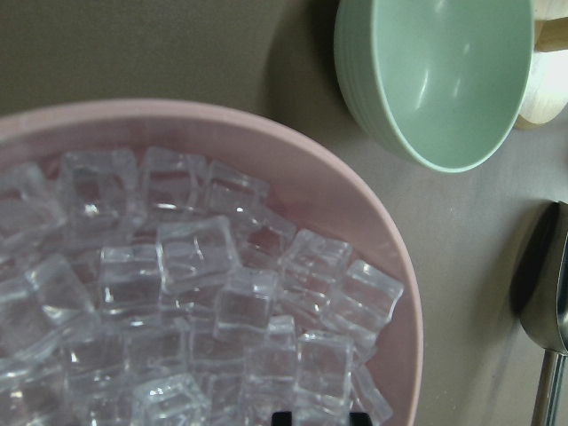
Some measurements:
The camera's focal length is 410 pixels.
(1) The spot at pixel [189, 106] and the spot at pixel [508, 412]: how much farther off is the second one in meters?
Solution: 0.25 metres
(2) The spot at pixel [185, 122] and the spot at pixel [454, 135]: how much farther off is the second one in meters?
Solution: 0.08 metres
(3) The spot at pixel [352, 303] and the spot at pixel [311, 67]: how much farther off is the second one in meters?
Solution: 0.04 metres
(4) How far into the scene is the spot at pixel [242, 353], counting from the camera in meters?
Solution: 0.17 metres
(5) Q: distance between the spot at pixel [311, 67] and the spot at pixel [352, 303] in meters?
Solution: 0.13 metres
